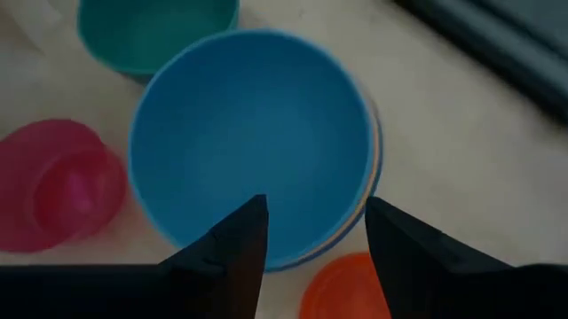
The fingertips would draw level with the orange bowl at (345, 283) after a forward move of 4 inches.
The sideways and vertical offset from the gripper's axis to the orange bowl at (345, 283) is 2 inches right and 5 inches down.
